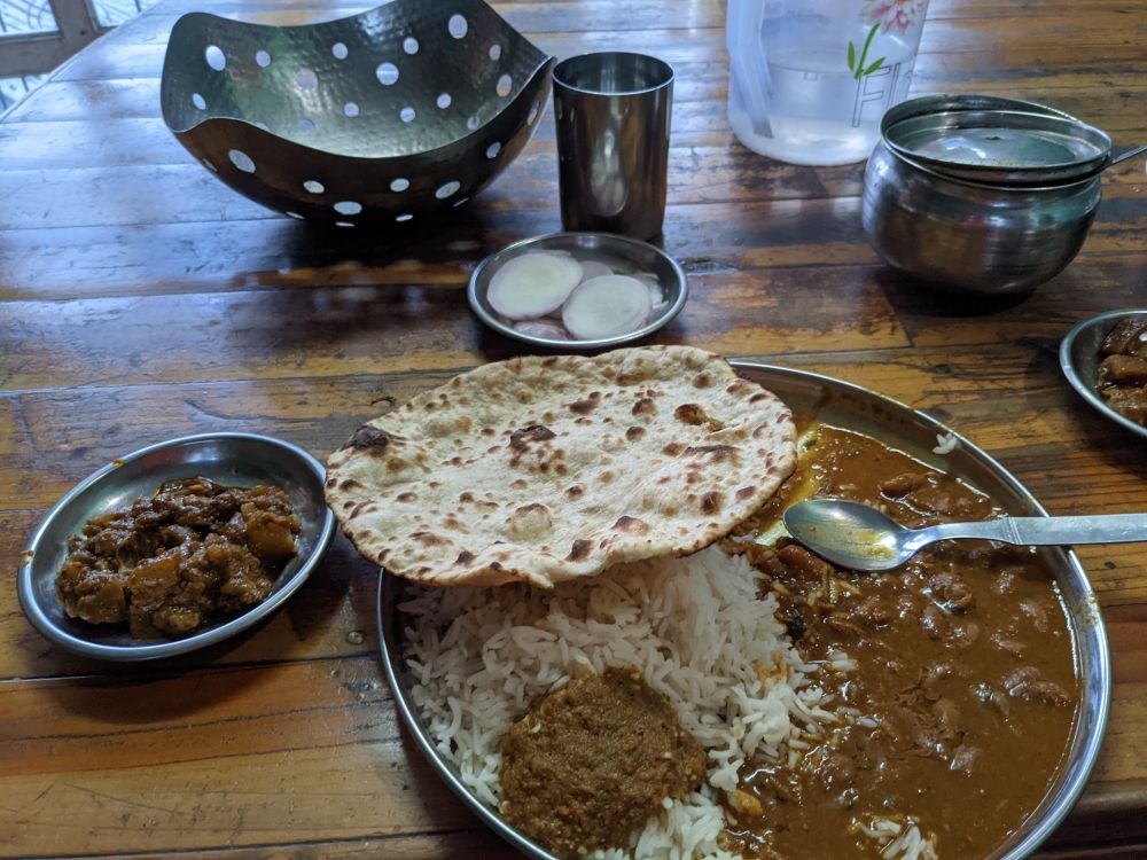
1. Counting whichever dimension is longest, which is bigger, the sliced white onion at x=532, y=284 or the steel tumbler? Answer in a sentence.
By real-world size, the winner out of the sliced white onion at x=532, y=284 and the steel tumbler is the steel tumbler.
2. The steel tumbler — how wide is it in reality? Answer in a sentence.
The steel tumbler has a width of 6.8 cm.
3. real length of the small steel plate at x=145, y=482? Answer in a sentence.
The overall length of the small steel plate at x=145, y=482 works out to 16.1 cm.
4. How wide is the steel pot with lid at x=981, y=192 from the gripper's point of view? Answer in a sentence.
The steel pot with lid at x=981, y=192 measures 13.1 cm across.
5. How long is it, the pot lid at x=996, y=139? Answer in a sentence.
The estimated length of the pot lid at x=996, y=139 is 13.1 cm.
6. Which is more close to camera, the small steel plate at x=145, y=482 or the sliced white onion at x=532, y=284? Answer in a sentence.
Out of the small steel plate at x=145, y=482 and the sliced white onion at x=532, y=284, closest to the camera is the small steel plate.
